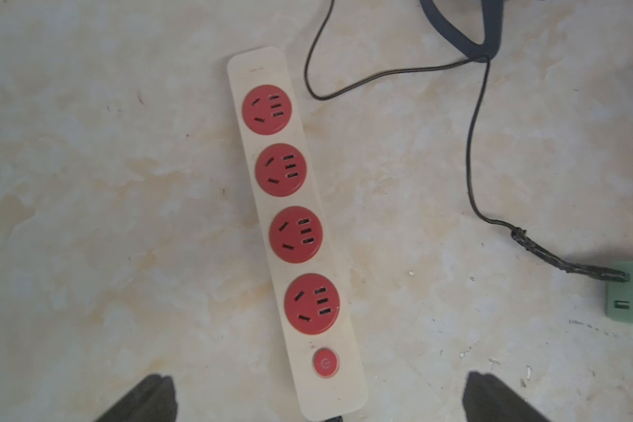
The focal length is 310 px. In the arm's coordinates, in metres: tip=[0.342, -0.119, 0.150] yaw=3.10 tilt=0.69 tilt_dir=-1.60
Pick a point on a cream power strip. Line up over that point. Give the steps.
Cream power strip: pixel (310, 285)
Spot straight below the gripper: (312, 327)
Error right in the image ≈ -0.001 m
Error up in the image ≈ 0.026 m
Image right, in the arm's axes = (cos(yaw), sin(yaw)) = (cos(3.10), sin(3.10)) = (-0.999, 0.042)
Image up, in the arm's axes = (-sin(yaw), cos(yaw)) = (-0.042, -0.999)
Move = error right · image right + error up · image up = -0.001 · (-0.999, 0.042) + 0.026 · (-0.042, -0.999) = (0.000, -0.026) m
New position = tip + move = (0.342, -0.119) + (0.000, -0.026) = (0.342, -0.145) m
Length of the move = √(0.000² + (-0.026)²) = 0.026 m
Already lined up (within 0.02 m)? 0.026 ≥ 0.02, so no
